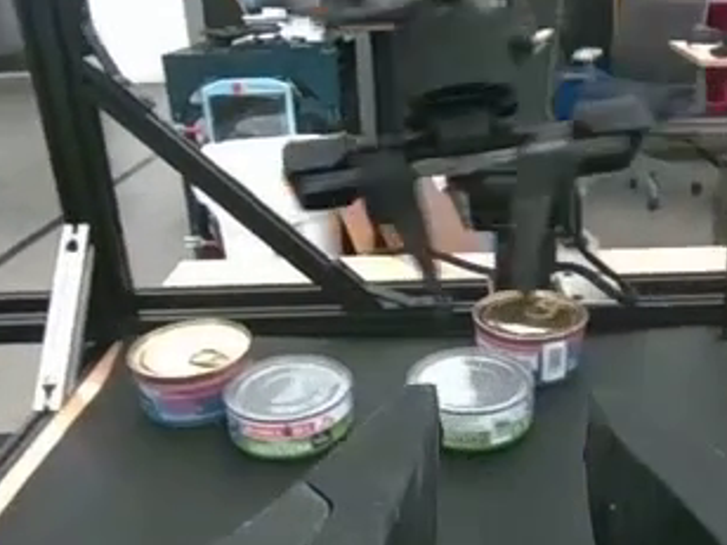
Measured from the camera, the spot at pixel (135, 215) is 146.2 inches away.
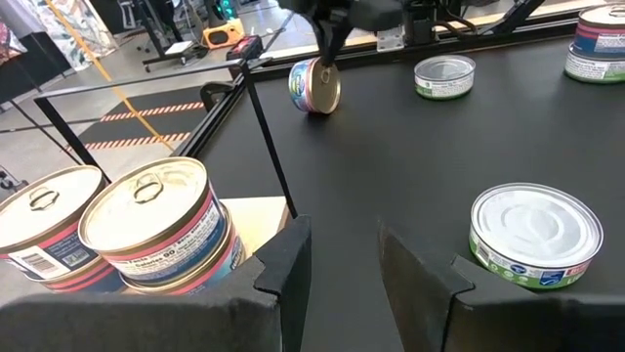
Measured from the camera, the spot at pixel (333, 180) is 15.2 inches away.
